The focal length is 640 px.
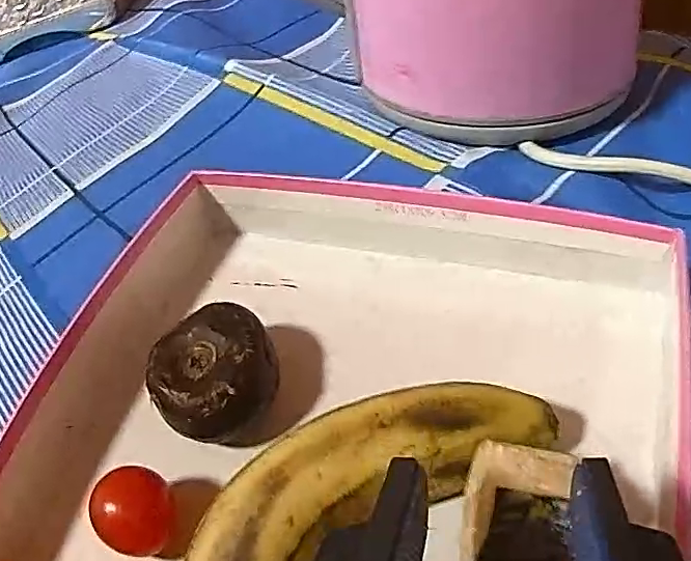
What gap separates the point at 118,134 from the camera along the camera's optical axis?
0.35 meters

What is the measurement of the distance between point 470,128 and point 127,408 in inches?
7.13

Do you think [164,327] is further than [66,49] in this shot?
No

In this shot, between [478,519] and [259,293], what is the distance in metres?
0.13

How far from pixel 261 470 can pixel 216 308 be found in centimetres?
6.2

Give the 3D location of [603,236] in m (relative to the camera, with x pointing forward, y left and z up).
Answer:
(0.194, -0.083, 0.015)

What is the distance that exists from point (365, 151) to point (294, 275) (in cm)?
7.7

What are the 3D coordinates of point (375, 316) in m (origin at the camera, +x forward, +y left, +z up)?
(0.217, -0.010, -0.012)

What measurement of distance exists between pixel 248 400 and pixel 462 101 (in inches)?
6.27

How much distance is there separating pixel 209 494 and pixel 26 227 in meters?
0.20

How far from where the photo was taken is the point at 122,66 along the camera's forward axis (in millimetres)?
423

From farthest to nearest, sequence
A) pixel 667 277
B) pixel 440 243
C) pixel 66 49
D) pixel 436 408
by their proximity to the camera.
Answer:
1. pixel 66 49
2. pixel 440 243
3. pixel 667 277
4. pixel 436 408

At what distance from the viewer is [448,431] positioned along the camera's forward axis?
0.510ft

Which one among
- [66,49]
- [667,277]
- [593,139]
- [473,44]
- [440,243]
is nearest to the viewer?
[667,277]

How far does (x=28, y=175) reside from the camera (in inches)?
13.66

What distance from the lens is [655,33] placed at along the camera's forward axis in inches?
13.03

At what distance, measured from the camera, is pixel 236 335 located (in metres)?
0.19

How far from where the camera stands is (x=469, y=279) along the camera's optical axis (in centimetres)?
22.0

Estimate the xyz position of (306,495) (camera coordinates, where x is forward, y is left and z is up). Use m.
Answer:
(0.148, 0.011, -0.051)

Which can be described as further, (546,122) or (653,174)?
(546,122)

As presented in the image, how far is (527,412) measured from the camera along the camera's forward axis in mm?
160

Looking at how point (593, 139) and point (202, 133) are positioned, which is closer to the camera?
point (593, 139)

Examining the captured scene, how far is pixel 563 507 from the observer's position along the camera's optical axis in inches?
4.95
